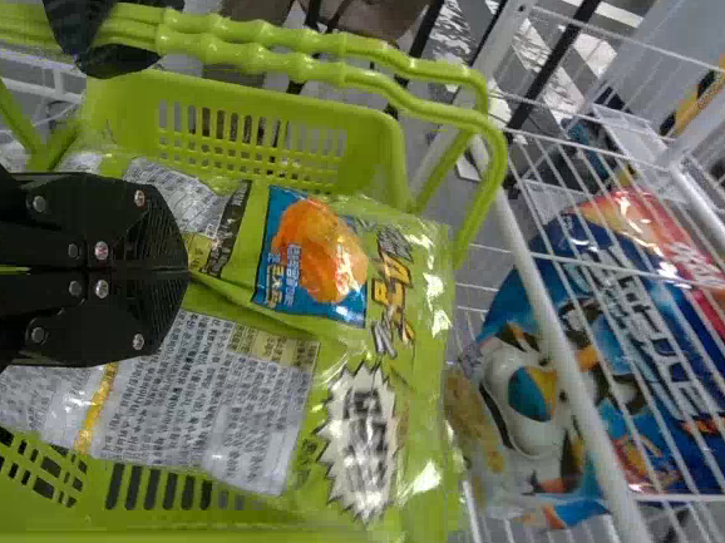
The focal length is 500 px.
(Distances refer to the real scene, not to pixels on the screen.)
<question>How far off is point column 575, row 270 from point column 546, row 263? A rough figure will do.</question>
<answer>Approximately 3 cm</answer>
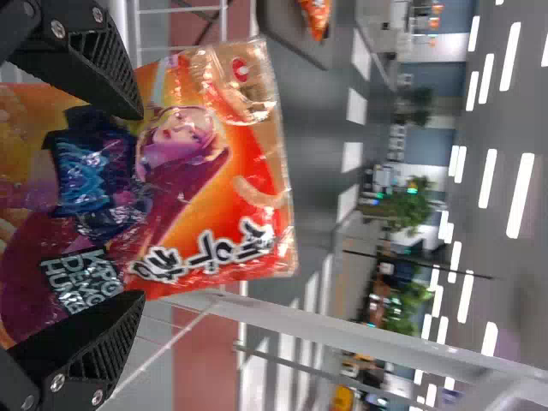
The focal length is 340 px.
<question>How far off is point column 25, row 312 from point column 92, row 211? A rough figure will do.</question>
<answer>Approximately 6 cm</answer>
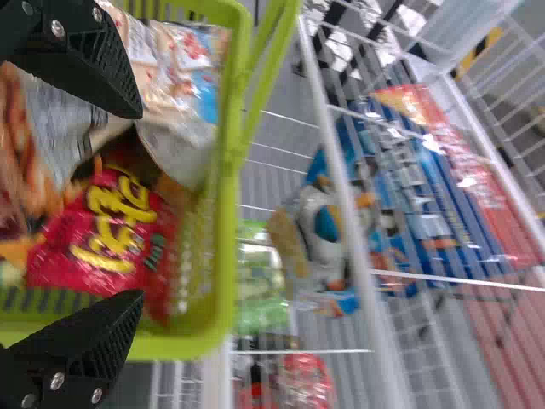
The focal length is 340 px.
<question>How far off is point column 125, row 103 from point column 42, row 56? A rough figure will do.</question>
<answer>Approximately 4 cm</answer>
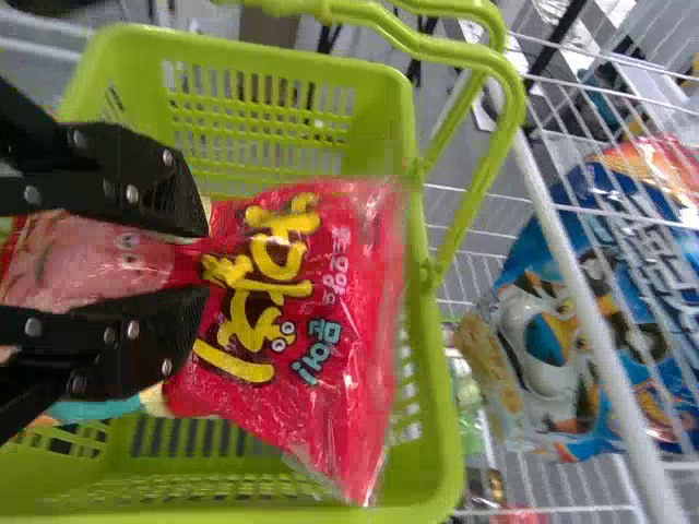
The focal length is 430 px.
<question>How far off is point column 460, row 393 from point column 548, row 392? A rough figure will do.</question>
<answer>Approximately 36 cm</answer>
